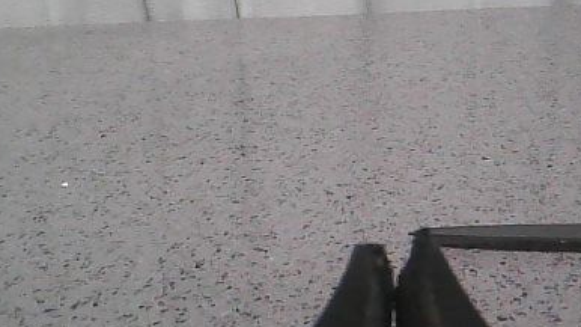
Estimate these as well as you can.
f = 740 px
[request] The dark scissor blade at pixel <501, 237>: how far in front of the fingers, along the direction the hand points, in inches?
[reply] Looks like 6.1 in.
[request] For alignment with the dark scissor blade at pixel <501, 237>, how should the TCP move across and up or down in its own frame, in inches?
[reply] Shift 1.7 in to the right and 3.4 in down.
